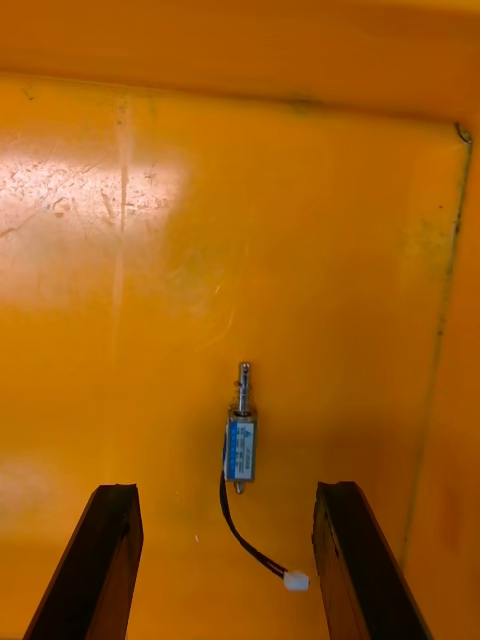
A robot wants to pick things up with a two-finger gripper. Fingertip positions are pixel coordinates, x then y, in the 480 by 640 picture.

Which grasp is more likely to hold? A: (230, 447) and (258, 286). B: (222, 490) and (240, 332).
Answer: B

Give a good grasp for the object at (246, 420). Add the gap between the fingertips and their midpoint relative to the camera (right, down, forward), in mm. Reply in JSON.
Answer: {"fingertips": [[201, 412], [279, 417]], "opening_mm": 36, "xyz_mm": [5, 48, 182]}

